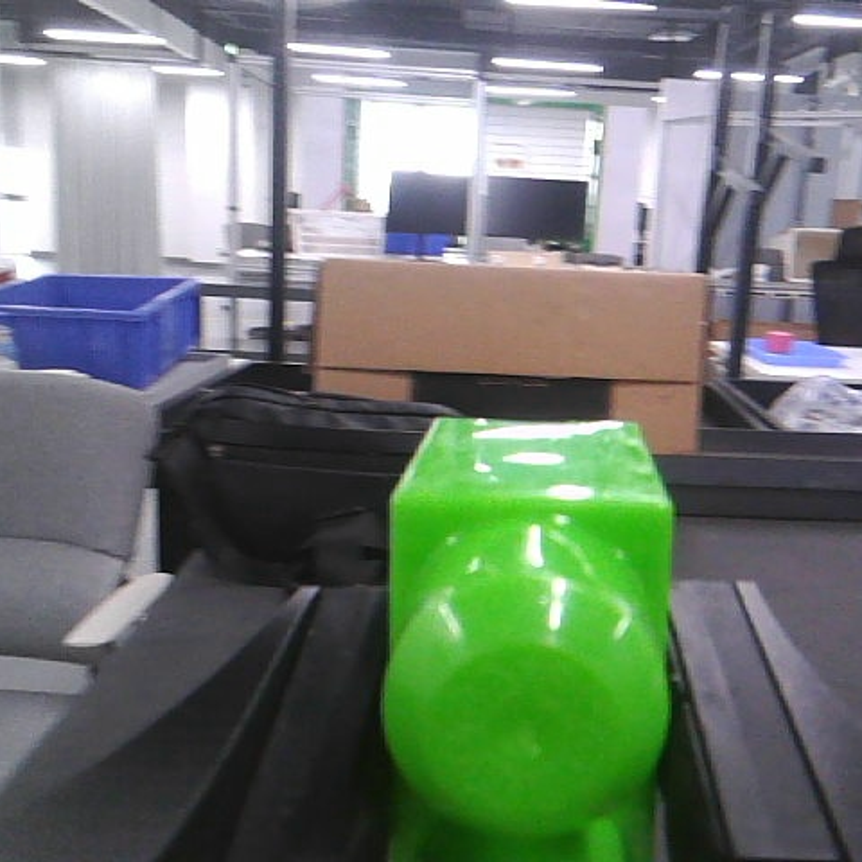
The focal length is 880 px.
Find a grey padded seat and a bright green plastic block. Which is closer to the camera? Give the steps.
Grey padded seat: at (54, 448), depth ≈ 126.6 cm
Bright green plastic block: at (525, 686), depth ≈ 8.1 cm
Compare the depths: 8.1 < 126.6
Answer: bright green plastic block
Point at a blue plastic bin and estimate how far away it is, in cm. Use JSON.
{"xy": [114, 327], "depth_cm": 155.1}
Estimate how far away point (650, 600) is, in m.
0.092
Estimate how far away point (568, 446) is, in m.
0.111
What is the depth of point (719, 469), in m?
1.032
